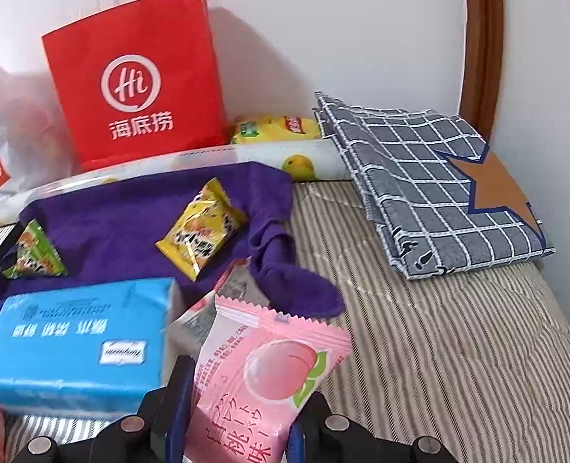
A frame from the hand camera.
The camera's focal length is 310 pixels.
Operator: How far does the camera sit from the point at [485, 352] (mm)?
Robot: 209
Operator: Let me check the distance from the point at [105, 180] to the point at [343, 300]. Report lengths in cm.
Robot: 33.0
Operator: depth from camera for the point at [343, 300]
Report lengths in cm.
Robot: 25.3
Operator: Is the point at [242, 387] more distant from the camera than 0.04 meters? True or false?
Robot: true
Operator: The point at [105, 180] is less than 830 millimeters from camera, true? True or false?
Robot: true
